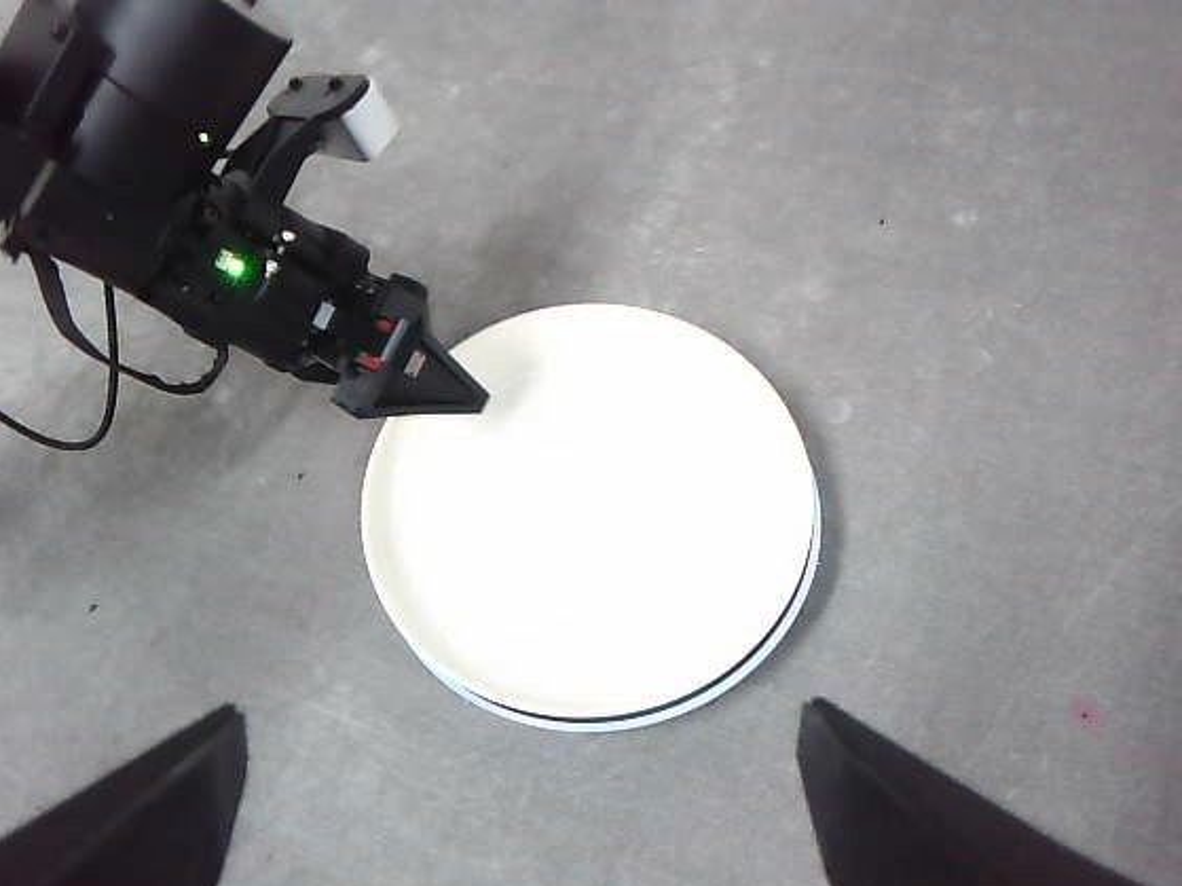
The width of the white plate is 8.3 inches.
